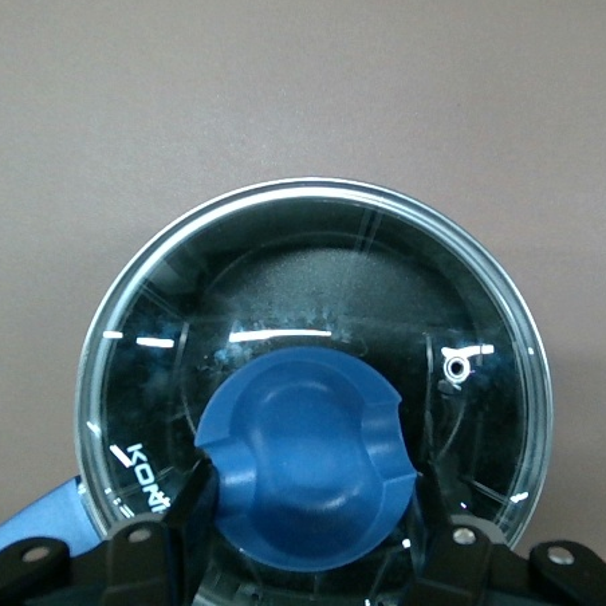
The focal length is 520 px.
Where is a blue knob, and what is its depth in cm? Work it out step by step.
Location: (305, 460)
Edges: (282, 348), (330, 569)
Size in the image = sqrt((330 - 282)^2 + (569 - 348)^2) = 226 px
Real size ≈ 6.2 cm
Depth = focal length * real size / size in the image = 520 * 6.2 / 226 = 14.3 cm
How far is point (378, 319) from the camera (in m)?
0.204
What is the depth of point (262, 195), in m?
0.183
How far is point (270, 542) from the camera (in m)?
0.143
